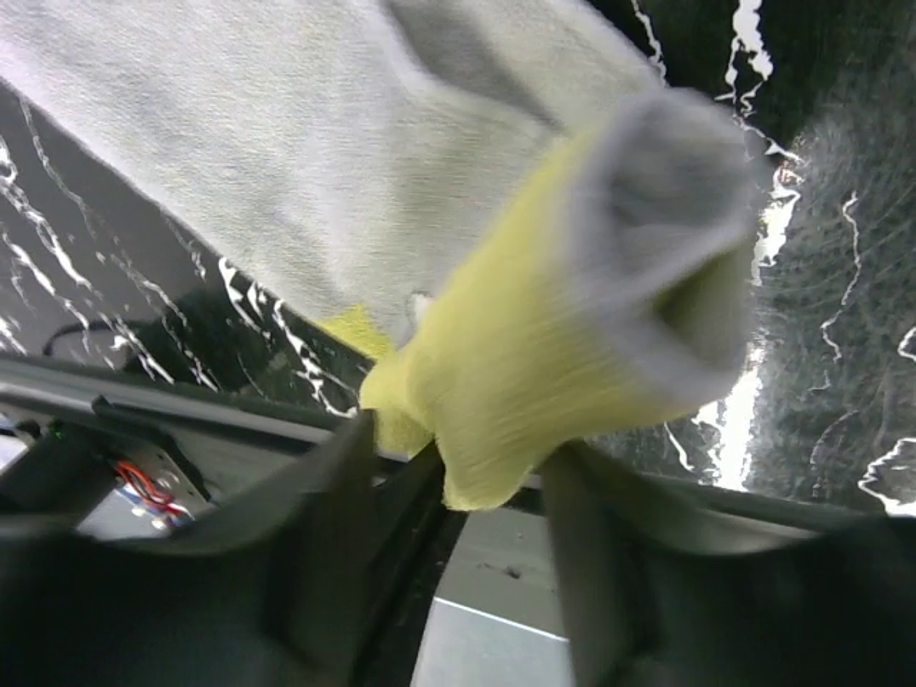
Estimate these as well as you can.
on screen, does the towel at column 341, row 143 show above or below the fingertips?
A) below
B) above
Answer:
B) above
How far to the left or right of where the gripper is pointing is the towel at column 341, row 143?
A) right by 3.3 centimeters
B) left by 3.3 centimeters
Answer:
B) left by 3.3 centimeters
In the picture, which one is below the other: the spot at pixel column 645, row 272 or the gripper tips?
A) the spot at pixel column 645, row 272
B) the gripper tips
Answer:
B) the gripper tips
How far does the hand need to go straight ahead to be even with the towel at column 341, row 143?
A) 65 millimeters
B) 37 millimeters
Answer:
A) 65 millimeters
